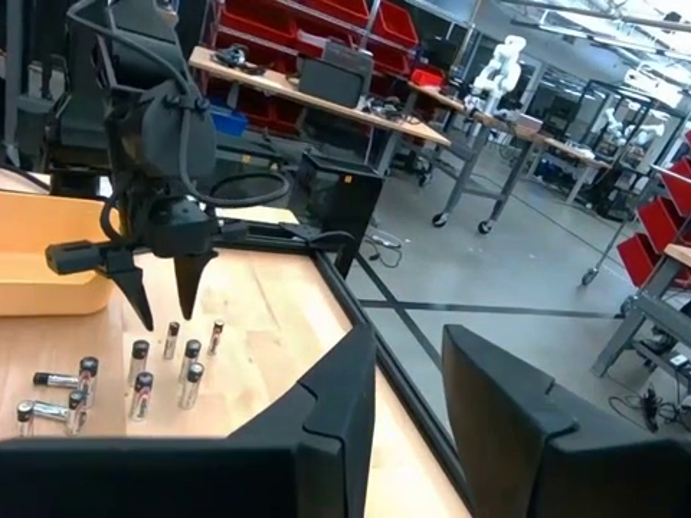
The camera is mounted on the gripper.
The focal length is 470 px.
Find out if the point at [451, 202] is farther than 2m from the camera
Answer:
Yes.
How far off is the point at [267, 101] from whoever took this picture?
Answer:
3.5m.
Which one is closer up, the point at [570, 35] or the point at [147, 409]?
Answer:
The point at [147, 409].
